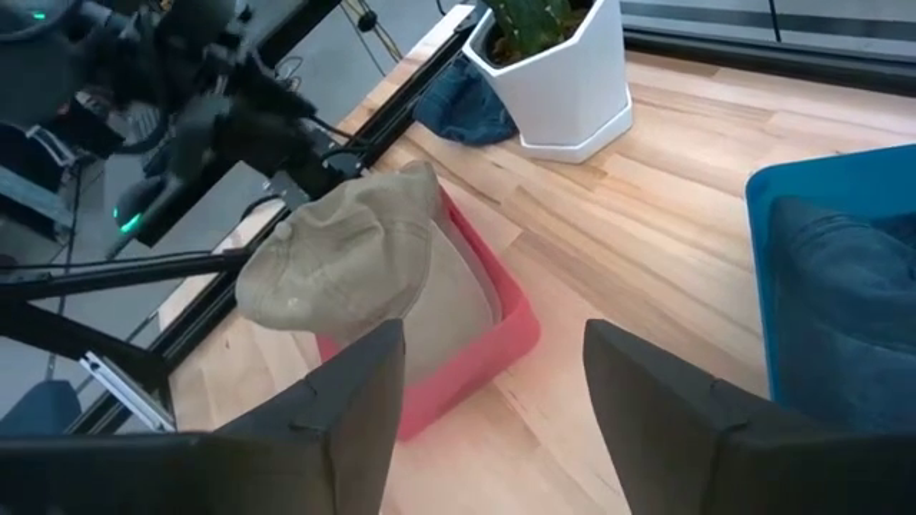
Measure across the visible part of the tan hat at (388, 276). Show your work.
Actual size: about 17.2 cm
Edge pixels: (287, 329), (462, 239)
Apparent size = sqrt((462 - 287)^2 + (329 - 239)^2) = 197 px
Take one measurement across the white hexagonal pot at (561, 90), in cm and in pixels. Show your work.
Actual size: about 12.6 cm
Edge pixels: (495, 90), (625, 78)
Apparent size = sqrt((625 - 495)^2 + (90 - 78)^2) = 131 px
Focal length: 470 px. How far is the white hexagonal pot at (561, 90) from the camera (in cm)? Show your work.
Depth = focal length * actual size / apparent size = 470 * 12.6 / 131 = 45.2 cm
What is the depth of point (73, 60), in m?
0.288
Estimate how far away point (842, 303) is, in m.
0.262
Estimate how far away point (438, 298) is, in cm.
40.0
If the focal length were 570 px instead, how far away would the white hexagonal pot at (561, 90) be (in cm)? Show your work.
Depth = focal length * actual size / apparent size = 570 * 12.6 / 131 = 54.8 cm
